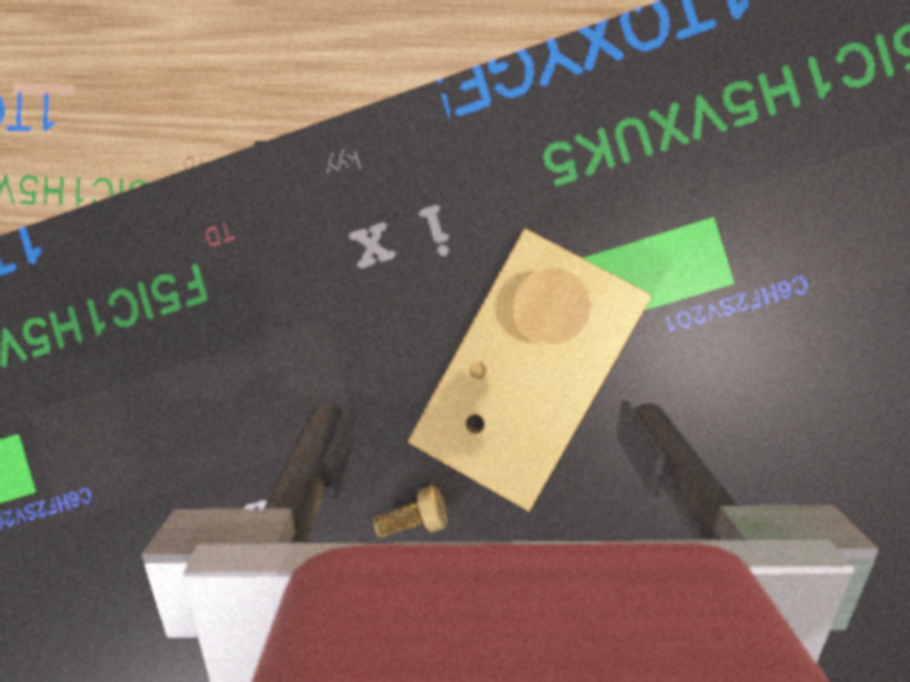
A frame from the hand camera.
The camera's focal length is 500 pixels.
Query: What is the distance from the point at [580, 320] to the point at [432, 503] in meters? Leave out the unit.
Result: 0.101
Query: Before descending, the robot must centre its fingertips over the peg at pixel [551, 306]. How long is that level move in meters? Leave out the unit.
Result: 0.040
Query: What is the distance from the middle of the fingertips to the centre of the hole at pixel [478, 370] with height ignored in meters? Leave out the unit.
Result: 0.008
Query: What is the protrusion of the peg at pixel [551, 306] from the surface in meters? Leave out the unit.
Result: 0.016
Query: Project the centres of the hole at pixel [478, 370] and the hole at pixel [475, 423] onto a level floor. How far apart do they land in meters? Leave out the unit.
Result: 0.024
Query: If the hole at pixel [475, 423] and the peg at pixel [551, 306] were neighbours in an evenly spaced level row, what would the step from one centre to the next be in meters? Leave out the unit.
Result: 0.061
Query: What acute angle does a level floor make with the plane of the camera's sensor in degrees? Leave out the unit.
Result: 5
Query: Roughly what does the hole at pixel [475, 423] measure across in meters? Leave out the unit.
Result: 0.009
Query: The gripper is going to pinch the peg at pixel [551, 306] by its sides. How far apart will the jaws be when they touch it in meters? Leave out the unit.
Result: 0.031
